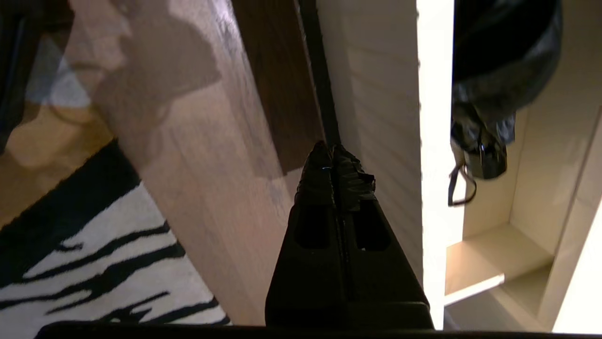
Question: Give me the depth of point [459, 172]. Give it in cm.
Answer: The depth is 34.8 centimetres.

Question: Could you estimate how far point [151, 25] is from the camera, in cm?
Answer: 45.8 centimetres or so.

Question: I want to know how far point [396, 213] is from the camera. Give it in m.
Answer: Roughly 0.219 metres.

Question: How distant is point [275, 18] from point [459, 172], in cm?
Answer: 36.9 centimetres or so.

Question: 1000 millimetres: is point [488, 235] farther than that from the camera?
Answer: nope

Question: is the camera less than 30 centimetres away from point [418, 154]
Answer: yep

